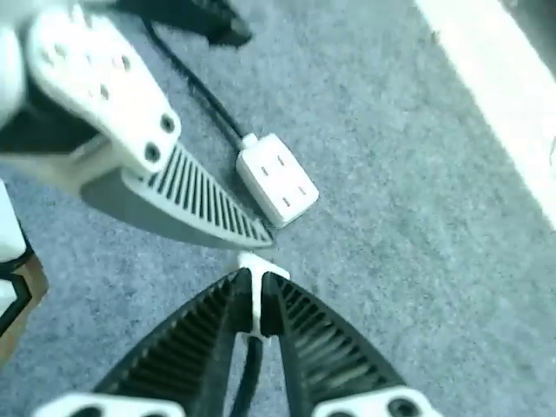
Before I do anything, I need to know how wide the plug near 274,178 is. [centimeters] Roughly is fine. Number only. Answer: 3
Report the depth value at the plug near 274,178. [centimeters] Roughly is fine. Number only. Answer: 23
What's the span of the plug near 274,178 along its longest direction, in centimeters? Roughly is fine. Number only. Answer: 6
